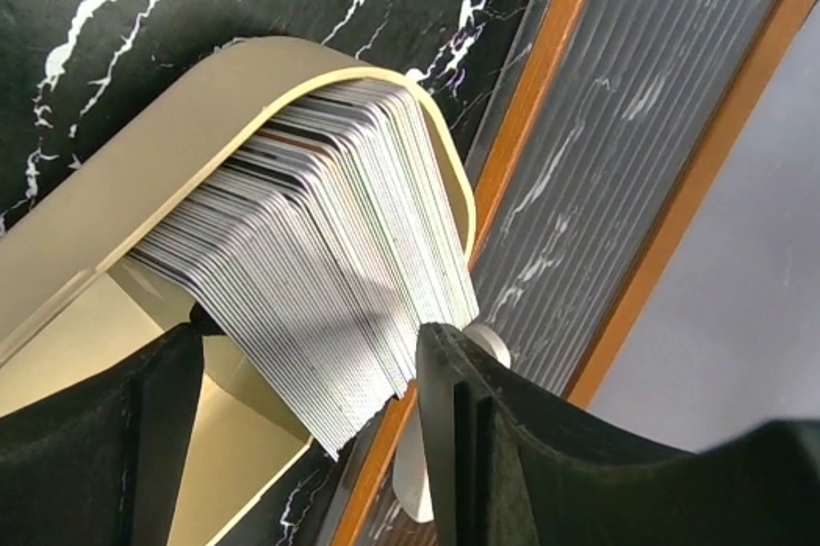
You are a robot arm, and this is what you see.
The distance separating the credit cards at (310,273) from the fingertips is 21 millimetres.
